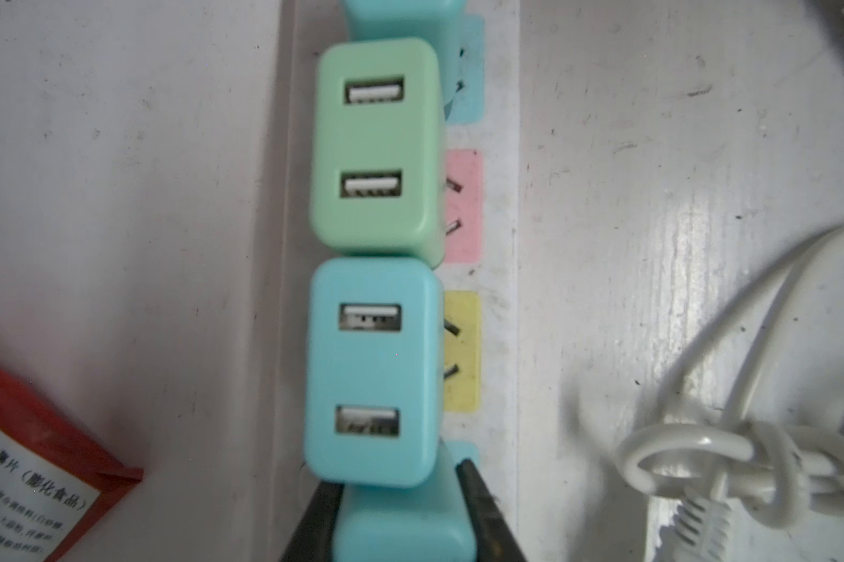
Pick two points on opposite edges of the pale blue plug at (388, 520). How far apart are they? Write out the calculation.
Real size: about 2.4 cm
Endpoints: (336, 520), (470, 520)
Apparent size = 470 - 336 = 134 px
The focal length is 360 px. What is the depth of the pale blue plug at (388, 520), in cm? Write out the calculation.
Distance = focal length * real size / apparent size = 360 * 2.4 / 134 = 6.4 cm
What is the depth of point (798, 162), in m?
0.127
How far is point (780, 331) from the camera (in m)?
0.112
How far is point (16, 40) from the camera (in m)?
0.183
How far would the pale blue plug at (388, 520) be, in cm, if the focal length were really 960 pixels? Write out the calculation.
Distance = focal length * real size / apparent size = 960 * 2.4 / 134 = 17.2 cm
